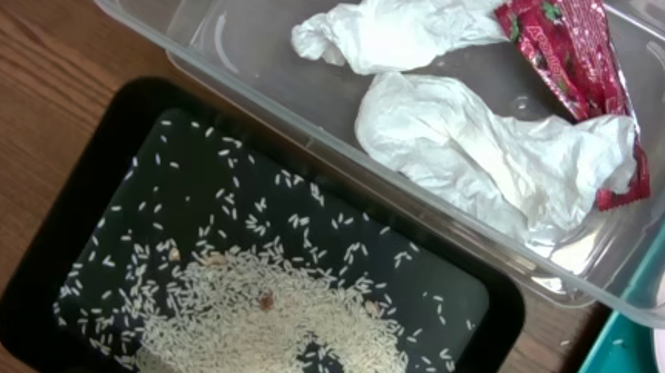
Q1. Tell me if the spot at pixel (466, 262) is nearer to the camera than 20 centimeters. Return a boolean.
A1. false

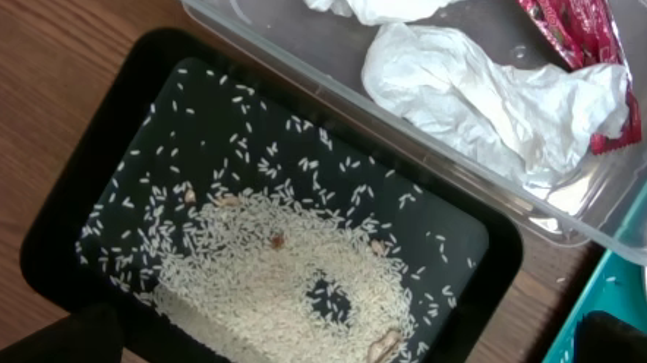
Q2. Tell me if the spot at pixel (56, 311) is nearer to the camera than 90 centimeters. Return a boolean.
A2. true

